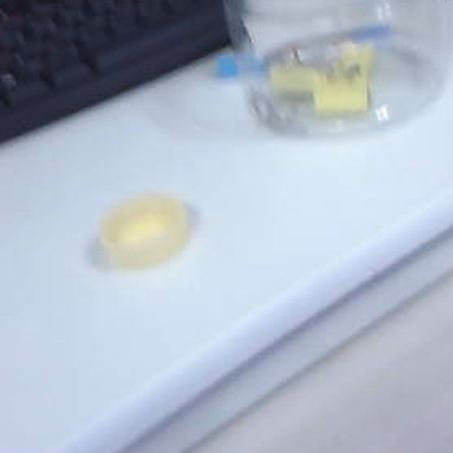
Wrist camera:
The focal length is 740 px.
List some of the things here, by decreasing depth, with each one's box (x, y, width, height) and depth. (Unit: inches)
yellow cube: [269, 64, 50, 31]; 12.7 in
yellow cube: [313, 75, 57, 39]; 12.6 in
yellow cube: [334, 42, 41, 38]; 12.3 in
yellow tape roll: [99, 196, 92, 73]; 11.4 in

